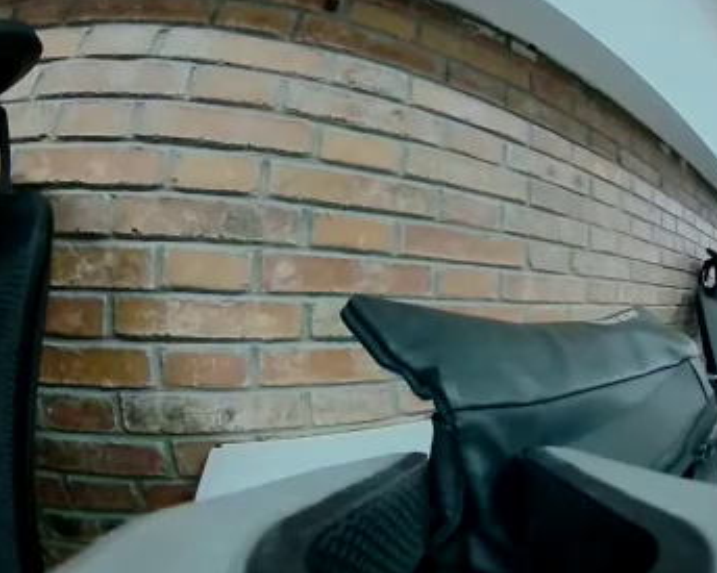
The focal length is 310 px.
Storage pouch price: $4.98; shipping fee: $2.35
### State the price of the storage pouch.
$4.98

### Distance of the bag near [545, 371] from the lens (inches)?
4.3

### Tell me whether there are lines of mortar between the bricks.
Yes, there are.

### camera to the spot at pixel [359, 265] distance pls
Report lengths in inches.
17.3

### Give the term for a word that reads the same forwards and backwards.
Palindrome

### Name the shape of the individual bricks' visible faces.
Rectangular

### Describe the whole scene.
A dark, leathery, bag-like item sits at the gripper's jaws in front of a wall of reddish-tan bricks. A flat white surface shows behind the jaws, and dark objects are partly visible at the left and right edges. A pale area fills the upper right corner.

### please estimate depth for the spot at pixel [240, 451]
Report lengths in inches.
15.2

